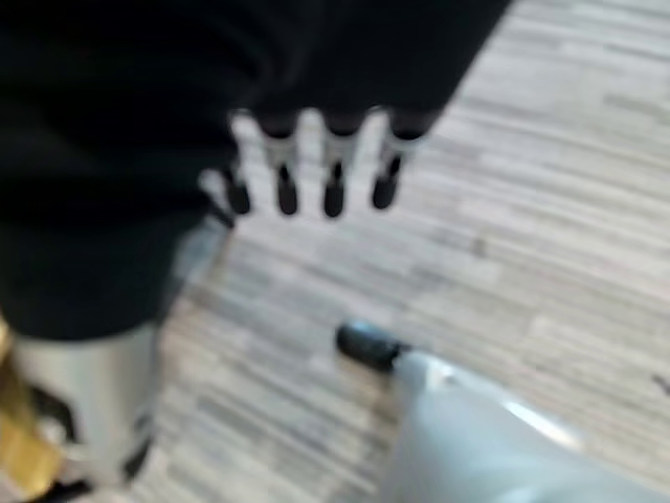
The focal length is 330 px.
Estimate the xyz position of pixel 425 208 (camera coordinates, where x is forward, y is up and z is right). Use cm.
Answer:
(65.6, 11.7, 21.1)

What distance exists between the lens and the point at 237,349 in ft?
2.14

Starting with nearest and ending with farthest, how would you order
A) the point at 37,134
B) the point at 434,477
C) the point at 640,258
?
the point at 37,134 < the point at 434,477 < the point at 640,258

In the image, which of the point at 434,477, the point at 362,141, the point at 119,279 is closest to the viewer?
the point at 119,279

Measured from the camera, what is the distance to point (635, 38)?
658mm

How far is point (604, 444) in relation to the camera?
0.49 meters

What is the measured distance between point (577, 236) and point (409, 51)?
2.170 ft

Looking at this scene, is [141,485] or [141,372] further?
[141,485]

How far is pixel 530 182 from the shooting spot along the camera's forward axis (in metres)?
0.62

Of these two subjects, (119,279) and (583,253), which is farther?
(583,253)

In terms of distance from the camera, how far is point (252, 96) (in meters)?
0.07

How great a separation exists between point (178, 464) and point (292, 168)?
65.7cm

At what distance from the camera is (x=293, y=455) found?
57.3 cm

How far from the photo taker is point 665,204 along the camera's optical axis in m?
0.56

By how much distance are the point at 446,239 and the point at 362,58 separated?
0.59 meters

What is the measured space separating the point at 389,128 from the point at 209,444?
65.7 cm

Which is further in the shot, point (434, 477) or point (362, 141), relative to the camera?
point (362, 141)

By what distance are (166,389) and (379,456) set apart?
425 millimetres

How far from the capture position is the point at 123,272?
0.377 feet

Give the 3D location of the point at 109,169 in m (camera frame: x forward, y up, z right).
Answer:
(0.085, 0.025, -0.054)

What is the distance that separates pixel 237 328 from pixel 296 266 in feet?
0.57

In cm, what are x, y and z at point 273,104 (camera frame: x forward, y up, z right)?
(9.5, 4.7, -1.3)

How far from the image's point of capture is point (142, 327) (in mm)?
114
